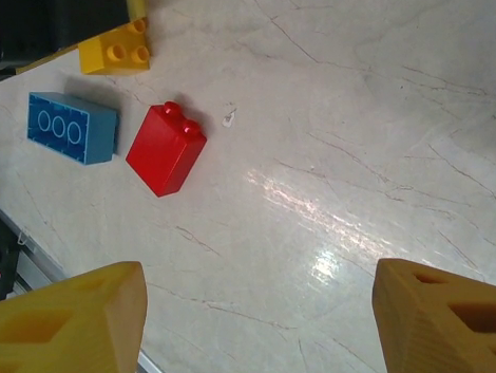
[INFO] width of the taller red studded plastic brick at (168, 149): 3 cm
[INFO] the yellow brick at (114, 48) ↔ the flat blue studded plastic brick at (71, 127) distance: 6 cm
